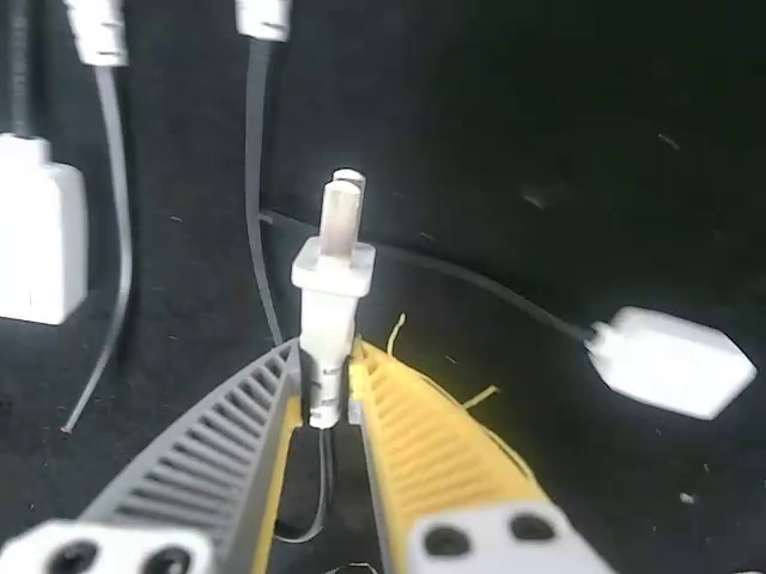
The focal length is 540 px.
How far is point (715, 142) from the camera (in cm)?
16.8
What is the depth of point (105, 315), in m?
0.193
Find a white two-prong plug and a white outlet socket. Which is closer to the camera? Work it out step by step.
White two-prong plug: at (332, 281), depth ≈ 11.3 cm
White outlet socket: at (670, 362), depth ≈ 19.1 cm
Comparison: 11.3 < 19.1
Closer: white two-prong plug
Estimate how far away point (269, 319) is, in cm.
19.5
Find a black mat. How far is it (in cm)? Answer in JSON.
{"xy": [539, 120], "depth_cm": 16.3}
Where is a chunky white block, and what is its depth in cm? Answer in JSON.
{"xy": [36, 245], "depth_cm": 15.9}
